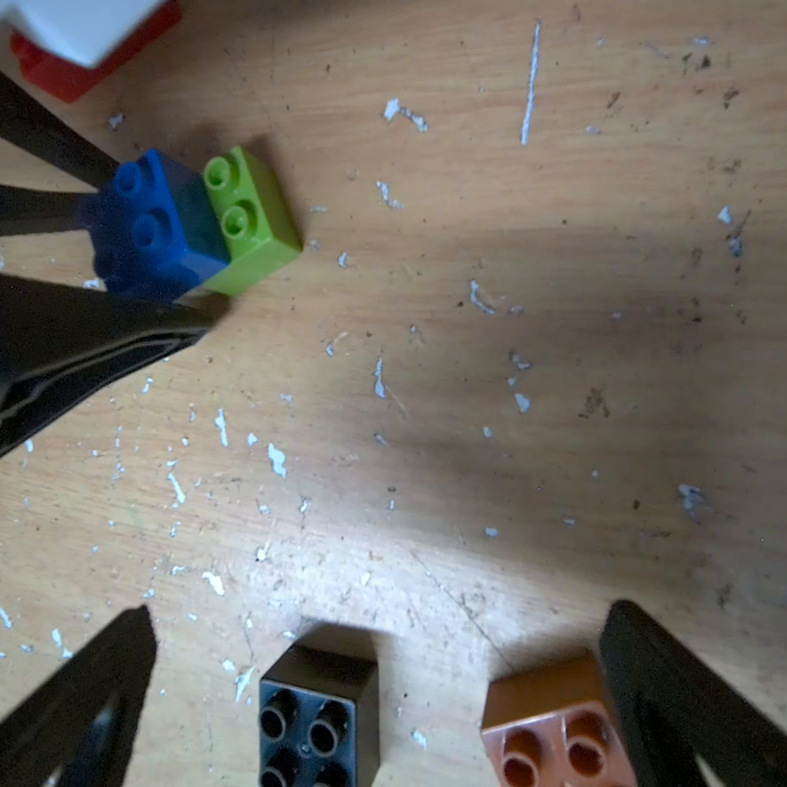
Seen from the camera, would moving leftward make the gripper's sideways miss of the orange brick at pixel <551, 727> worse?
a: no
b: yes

b

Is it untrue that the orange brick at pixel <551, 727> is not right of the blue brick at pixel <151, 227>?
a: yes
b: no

a

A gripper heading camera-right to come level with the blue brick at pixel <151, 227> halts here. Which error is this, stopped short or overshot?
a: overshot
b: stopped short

a

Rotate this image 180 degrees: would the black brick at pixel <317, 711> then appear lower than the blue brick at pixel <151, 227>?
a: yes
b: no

b

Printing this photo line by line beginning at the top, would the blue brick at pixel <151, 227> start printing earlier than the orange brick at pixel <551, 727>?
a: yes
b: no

a

